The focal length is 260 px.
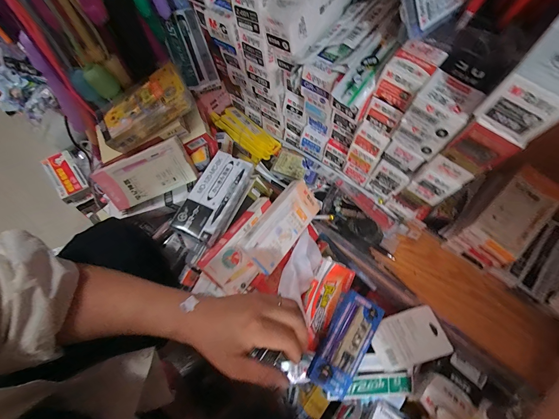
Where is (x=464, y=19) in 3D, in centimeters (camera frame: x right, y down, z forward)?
(19.0, -19.5, 26.8)

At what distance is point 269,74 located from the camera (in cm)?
39.3

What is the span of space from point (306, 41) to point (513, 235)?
1.306ft

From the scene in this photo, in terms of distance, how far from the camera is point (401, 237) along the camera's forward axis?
470 millimetres

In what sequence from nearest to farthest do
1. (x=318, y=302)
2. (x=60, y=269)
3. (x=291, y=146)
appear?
(x=60, y=269) < (x=318, y=302) < (x=291, y=146)

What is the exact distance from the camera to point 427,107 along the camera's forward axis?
267mm

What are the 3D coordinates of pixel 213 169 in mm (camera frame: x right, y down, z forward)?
(-106, -65, 426)

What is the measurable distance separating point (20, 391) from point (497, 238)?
58.2cm

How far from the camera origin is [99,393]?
11.66 inches

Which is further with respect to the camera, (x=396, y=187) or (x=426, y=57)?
(x=396, y=187)

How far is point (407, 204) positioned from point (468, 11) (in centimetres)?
26.4

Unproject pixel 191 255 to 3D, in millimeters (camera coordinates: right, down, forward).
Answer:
(-143, 74, 426)

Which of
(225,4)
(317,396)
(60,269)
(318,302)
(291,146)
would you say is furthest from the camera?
(317,396)

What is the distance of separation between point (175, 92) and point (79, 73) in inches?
5.49

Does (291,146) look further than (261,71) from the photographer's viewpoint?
Yes

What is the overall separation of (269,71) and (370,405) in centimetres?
64.0

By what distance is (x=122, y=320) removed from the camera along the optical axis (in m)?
0.28

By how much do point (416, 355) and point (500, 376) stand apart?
13.0 centimetres

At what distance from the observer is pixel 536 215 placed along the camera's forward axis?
0.38 m

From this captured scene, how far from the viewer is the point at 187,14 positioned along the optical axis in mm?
480

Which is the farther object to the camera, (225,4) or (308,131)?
(308,131)

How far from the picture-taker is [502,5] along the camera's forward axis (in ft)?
0.89

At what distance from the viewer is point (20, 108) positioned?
928 mm
